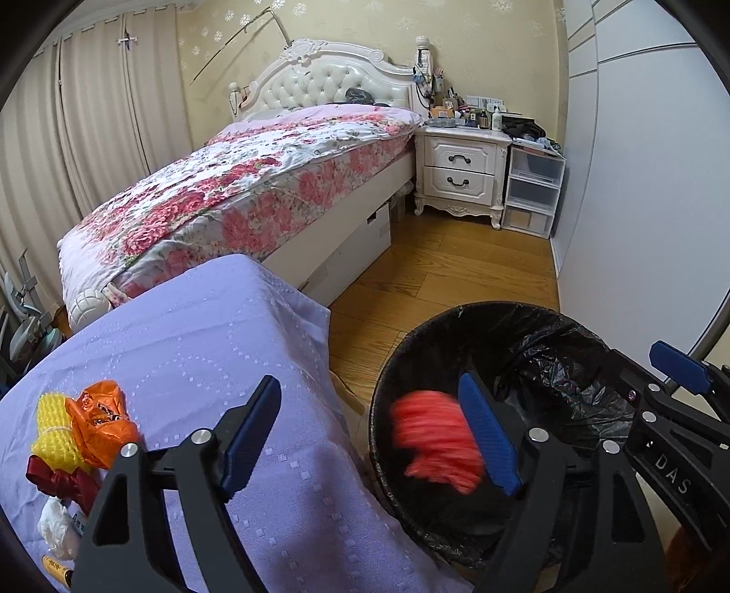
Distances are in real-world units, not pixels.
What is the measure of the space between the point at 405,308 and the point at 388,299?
83 mm

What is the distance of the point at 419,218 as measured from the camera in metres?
1.634

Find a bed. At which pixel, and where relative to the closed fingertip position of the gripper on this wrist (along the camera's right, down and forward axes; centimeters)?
(237, 183), offset (-31.2, -32.9, 43.8)

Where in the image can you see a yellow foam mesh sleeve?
(55,431)

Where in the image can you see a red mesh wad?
(436,440)

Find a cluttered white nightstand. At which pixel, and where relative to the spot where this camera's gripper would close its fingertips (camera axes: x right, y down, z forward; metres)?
(461,169), offset (0.507, -0.788, 1.215)

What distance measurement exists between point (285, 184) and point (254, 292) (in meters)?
0.553

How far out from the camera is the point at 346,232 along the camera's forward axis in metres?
1.039

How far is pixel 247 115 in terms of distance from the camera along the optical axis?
6.453 ft

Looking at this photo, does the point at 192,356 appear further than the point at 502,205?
No

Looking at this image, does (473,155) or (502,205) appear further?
(502,205)

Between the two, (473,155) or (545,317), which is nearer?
(545,317)

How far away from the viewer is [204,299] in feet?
0.744

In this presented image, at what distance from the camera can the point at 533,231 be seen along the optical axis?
4.679 feet

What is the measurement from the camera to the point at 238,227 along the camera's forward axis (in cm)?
57.5

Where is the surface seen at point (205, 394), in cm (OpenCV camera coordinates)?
(-10.5, 5.7, 15.2)

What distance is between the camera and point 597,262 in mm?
648

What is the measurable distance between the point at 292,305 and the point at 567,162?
162.6cm

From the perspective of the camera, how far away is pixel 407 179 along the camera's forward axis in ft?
4.797

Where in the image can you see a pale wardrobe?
(639, 183)

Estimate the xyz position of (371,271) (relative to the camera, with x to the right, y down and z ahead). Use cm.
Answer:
(1.0, -16.4, 128.3)

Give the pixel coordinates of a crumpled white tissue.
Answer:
[55,527]

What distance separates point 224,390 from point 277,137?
49.93 inches
